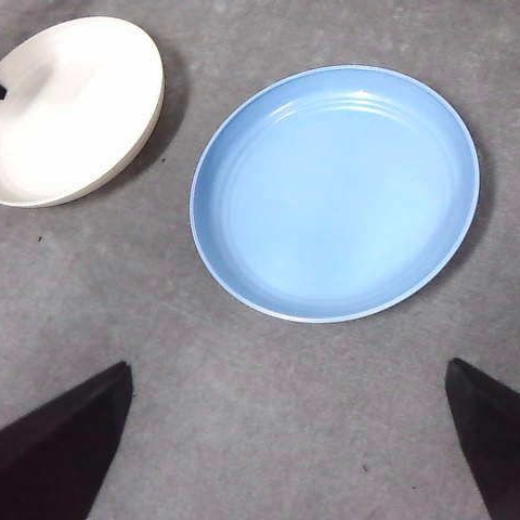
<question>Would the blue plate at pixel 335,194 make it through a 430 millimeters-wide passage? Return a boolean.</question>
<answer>True</answer>
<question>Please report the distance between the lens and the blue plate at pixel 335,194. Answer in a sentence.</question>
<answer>The blue plate at pixel 335,194 is at a depth of 355 millimeters.</answer>
